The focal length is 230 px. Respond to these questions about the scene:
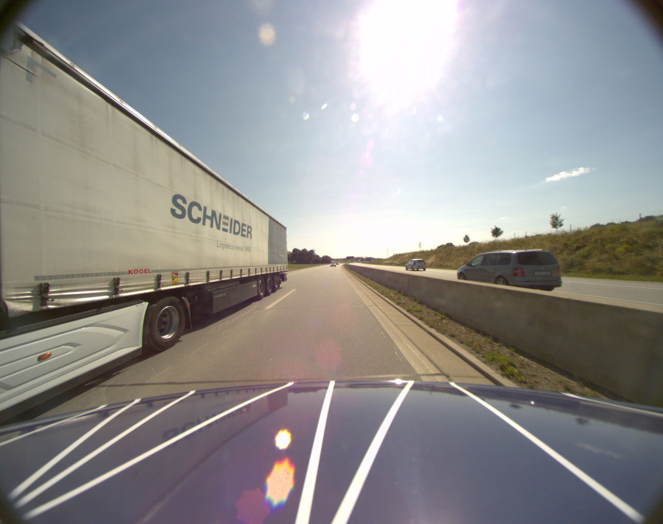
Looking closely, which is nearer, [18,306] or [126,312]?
[18,306]

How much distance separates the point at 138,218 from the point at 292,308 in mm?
5473

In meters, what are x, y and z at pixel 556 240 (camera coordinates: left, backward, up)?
(-22.58, -23.47, 2.47)

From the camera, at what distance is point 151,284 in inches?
156

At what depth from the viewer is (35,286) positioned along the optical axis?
2.43m

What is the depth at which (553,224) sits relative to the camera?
29.9 metres

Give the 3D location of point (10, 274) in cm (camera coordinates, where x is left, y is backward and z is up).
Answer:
(318, -230, -10)

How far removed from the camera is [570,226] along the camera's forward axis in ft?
74.0

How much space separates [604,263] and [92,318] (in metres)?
12.0

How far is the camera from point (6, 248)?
231 centimetres

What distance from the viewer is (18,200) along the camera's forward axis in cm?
235

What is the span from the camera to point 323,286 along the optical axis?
15713mm

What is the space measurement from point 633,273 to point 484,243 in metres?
35.9

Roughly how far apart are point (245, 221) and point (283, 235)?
593 cm

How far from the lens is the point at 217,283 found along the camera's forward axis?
20.3ft

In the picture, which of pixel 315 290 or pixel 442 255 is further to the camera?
pixel 442 255

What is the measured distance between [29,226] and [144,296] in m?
1.68

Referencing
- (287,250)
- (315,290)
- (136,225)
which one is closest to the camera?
(136,225)

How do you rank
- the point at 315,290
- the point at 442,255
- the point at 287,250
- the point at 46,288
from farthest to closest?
1. the point at 442,255
2. the point at 287,250
3. the point at 315,290
4. the point at 46,288

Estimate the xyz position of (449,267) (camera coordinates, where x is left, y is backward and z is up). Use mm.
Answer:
(-15819, -31718, -443)

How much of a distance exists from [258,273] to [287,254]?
611cm

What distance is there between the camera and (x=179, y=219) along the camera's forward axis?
4.75 meters

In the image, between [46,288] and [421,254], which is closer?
[46,288]
